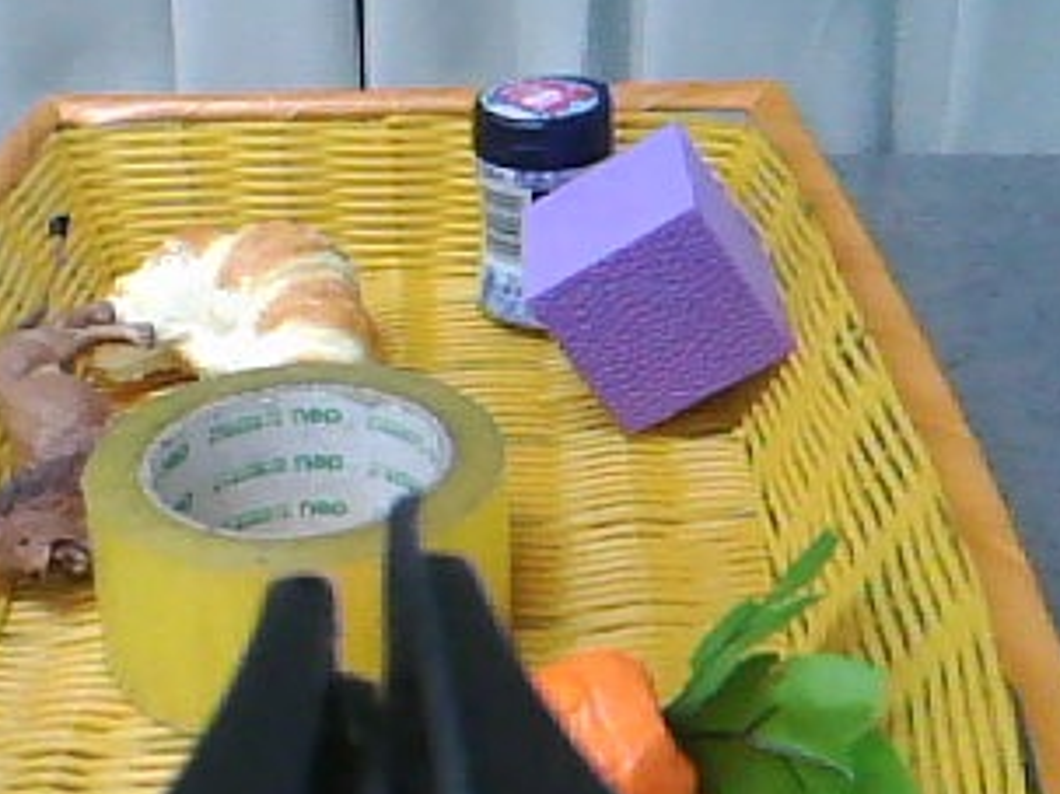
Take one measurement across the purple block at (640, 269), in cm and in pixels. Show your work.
True size ≈ 8.4 cm
Endpoints: (590, 168), (706, 399)
Size in the image = sqrt((706 - 590)^2 + (399 - 168)^2) = 258 px
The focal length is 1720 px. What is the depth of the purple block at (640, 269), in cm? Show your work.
Distance = focal length * true size / size in the image = 1720 * 8.4 / 258 = 56.0 cm
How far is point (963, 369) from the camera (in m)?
0.595
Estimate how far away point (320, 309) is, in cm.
54.3
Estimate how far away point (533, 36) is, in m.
0.770
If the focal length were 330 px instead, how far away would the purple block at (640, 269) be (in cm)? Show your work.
Distance = focal length * true size / size in the image = 330 * 8.4 / 258 = 10.7 cm
